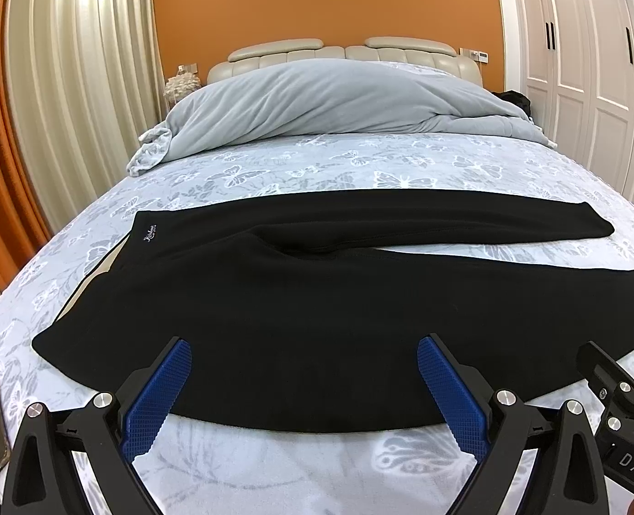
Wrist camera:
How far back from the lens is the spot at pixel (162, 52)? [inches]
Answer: It's about 67.0 inches away.
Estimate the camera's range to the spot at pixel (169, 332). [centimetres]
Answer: Somewhere near 24.2 centimetres.
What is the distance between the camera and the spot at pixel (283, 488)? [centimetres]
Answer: I'd estimate 14.2 centimetres.
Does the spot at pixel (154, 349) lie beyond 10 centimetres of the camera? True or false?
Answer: True.
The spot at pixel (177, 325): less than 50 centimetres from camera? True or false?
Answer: True.
